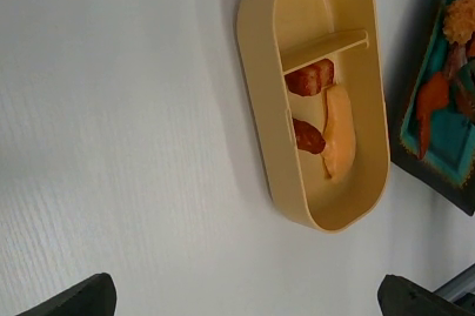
the tray at pixel (x=305, y=13) left-right offset	3.6 cm right
fingertips → the food at pixel (x=313, y=78)	22.1 cm
gripper advance to level with the tray at pixel (x=305, y=13)	25.4 cm
